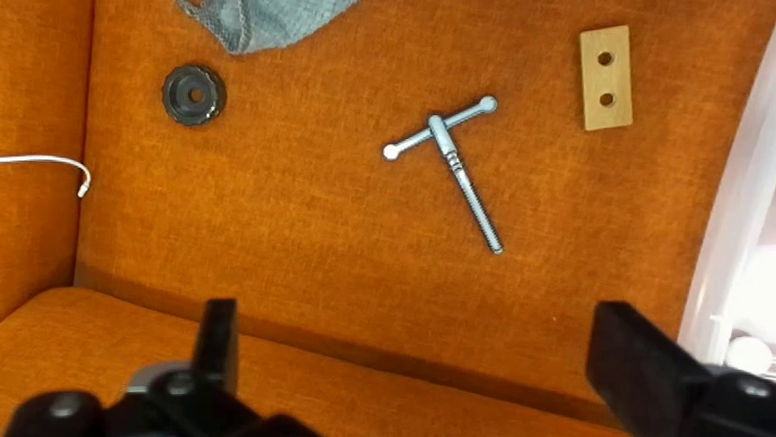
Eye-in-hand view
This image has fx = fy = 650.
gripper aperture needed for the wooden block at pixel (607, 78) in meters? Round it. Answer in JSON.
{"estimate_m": 0.04}
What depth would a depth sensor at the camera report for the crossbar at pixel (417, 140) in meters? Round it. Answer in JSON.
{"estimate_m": 0.64}
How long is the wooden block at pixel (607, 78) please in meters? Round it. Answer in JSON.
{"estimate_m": 0.09}
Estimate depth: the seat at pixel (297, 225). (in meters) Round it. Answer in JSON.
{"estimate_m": 0.69}
